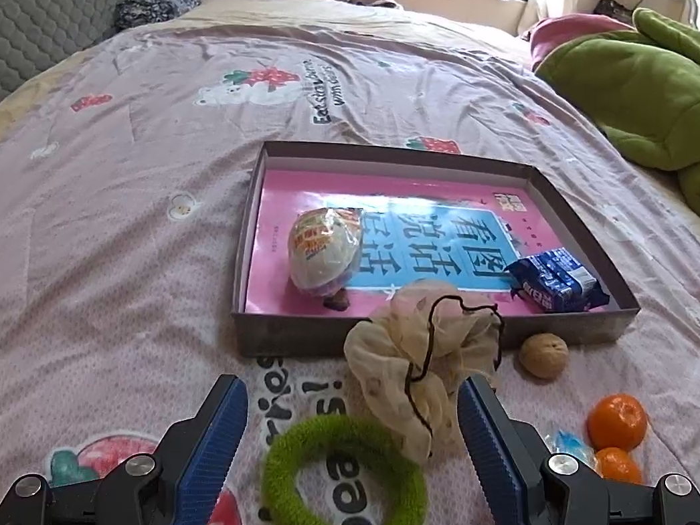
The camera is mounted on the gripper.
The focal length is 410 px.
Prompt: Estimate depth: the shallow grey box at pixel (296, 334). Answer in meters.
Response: 0.233 m.

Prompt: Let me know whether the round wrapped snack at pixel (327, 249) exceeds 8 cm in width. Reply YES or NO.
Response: NO.

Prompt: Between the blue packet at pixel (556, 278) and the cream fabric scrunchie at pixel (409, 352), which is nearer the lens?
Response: The cream fabric scrunchie.

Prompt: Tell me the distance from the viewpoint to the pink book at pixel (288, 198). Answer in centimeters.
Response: 36.0 cm.

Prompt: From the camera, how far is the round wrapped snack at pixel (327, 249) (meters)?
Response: 0.246 m.

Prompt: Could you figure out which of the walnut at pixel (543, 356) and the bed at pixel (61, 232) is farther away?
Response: The bed.

